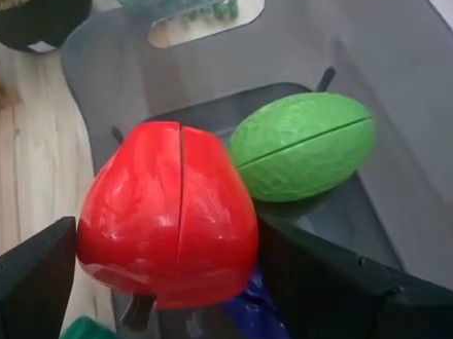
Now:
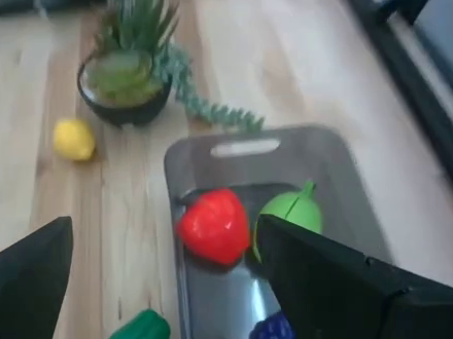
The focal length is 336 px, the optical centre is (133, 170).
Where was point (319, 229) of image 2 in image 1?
[356, 134]
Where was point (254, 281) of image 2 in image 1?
hidden
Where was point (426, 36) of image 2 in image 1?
out of view
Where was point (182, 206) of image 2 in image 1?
hidden
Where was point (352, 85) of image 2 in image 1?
out of view
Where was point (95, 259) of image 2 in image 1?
[11, 246]
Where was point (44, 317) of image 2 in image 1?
on the gripper
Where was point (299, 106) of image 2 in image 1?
out of view
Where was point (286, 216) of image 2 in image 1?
[293, 120]
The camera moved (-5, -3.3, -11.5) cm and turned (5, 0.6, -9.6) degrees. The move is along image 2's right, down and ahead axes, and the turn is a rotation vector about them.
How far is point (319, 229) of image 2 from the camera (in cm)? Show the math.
In image 1: (356, 134)
Lens distortion: small
Without the rotation = (356, 134) rotated by (-5, -0.6, 9.6) degrees = (351, 201)
Parallax in x = 351 - 319 = 32 px
Pixels from centre = 351 - 133 = 218 px
Depth = (focal length · move right - pixels from centre · move ahead) / parallax = (336 · (-5) - 218 · (-11.5)) / 32 = (-1680 - (-2507)) / 32 = 827 / 32 = 25.8 cm
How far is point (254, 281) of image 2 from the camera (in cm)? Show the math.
In image 1: hidden, so can't triangulate
Depth by eye ≈ 28.4 cm
